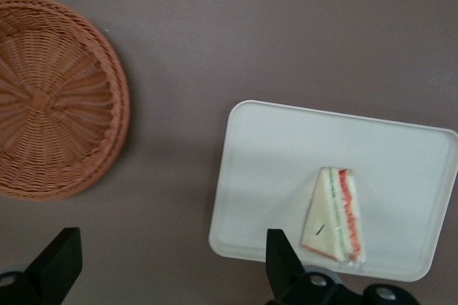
fingers to the triangular white-bread sandwich wedge at 332,234 forward along the approach axis (centimetres):
26.6
fingertip aim correction toward the triangular white-bread sandwich wedge at 332,234 (centimetres; count right and down as positive):
[20.4, 14.2]
